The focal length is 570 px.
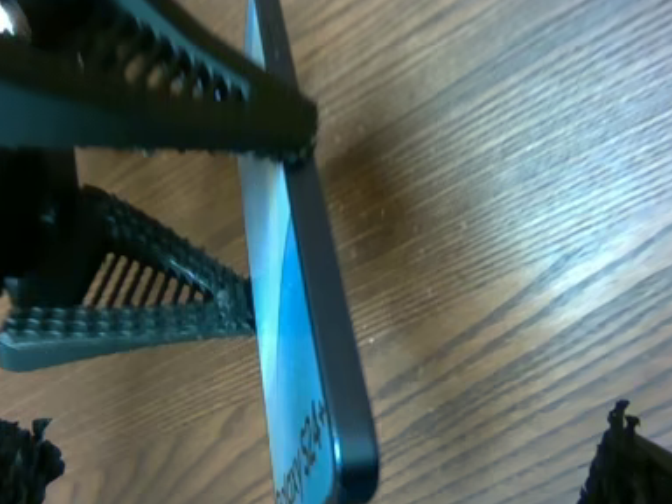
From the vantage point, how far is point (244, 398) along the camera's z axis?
11.88 inches

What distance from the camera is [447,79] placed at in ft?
0.857

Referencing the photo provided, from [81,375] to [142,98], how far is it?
0.299 m

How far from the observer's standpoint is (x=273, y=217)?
5.60 inches

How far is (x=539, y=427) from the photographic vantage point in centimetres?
23.7

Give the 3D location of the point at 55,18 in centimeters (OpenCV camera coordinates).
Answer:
(-5.8, -4.8, 11.4)

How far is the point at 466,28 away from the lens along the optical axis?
0.847ft

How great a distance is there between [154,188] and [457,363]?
20.3 centimetres

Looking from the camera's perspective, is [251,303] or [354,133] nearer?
[251,303]

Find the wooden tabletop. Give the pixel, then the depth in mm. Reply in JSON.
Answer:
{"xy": [606, 196], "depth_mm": 230}

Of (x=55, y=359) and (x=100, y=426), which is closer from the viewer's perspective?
(x=55, y=359)

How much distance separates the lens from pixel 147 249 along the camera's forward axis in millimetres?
194

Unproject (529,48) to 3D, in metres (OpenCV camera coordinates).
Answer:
(0.083, -0.088, 0.246)

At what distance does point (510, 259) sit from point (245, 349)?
144mm

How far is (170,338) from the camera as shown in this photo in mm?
177

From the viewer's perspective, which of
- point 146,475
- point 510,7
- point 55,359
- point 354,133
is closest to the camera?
point 55,359

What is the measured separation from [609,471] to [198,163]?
27.6 cm

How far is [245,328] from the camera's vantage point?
18.3 centimetres
